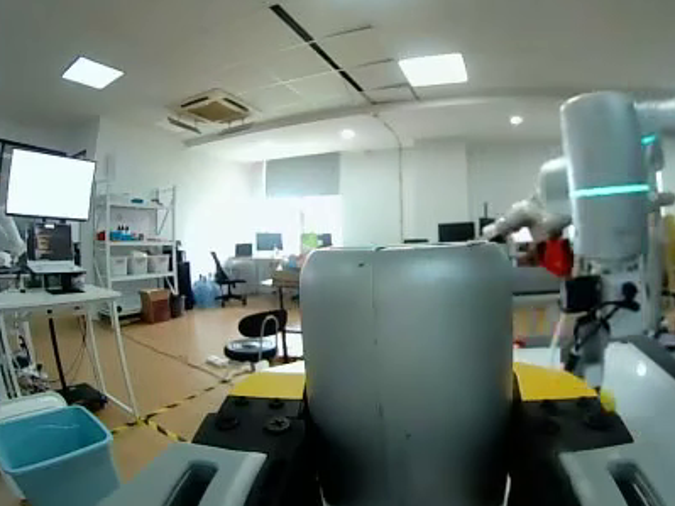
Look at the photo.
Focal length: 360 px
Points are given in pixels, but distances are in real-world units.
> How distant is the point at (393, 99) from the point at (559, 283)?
roughly 308cm
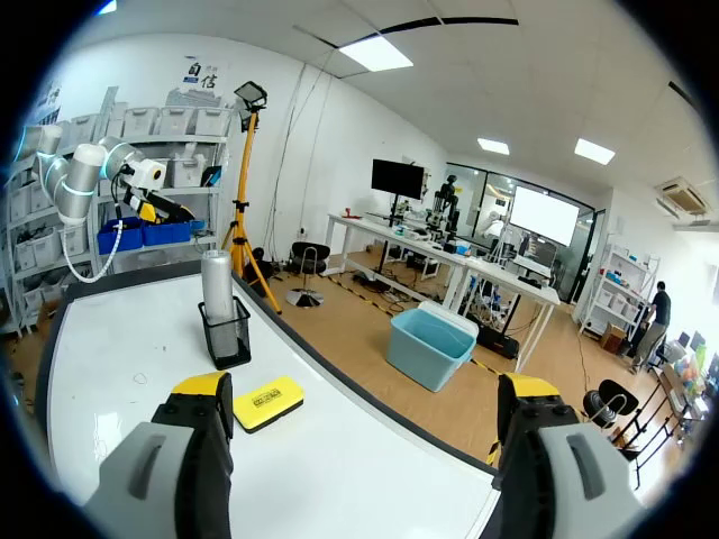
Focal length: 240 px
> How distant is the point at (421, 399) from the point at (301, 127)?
roughly 301cm
